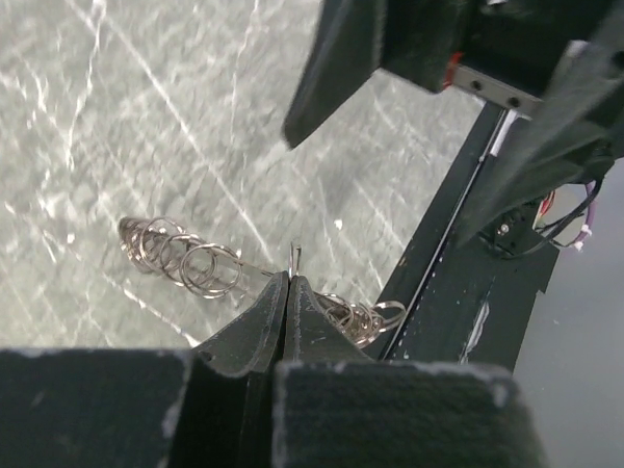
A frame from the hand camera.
**What's the depth of the spot at (x=114, y=93) in this frame? Tell me briefly.**
From the lens, the spot at (x=114, y=93) is about 40.6 cm away.

**What's the depth of the spot at (x=525, y=85) in this frame? Tell me briefly.**
From the lens, the spot at (x=525, y=85) is about 19.4 cm away.

**What's the depth of the spot at (x=188, y=293) in this frame? Tell me briefly.**
From the lens, the spot at (x=188, y=293) is about 35.1 cm away.

**What's the depth of the spot at (x=122, y=346) in this frame? Tell me briefly.**
From the lens, the spot at (x=122, y=346) is about 32.2 cm away.

**What's the depth of the spot at (x=378, y=269) in this frame? Tell me briefly.**
From the lens, the spot at (x=378, y=269) is about 40.8 cm away.

**What's the depth of the spot at (x=512, y=214) in this frame? Tell me briefly.**
From the lens, the spot at (x=512, y=214) is about 46.5 cm away.

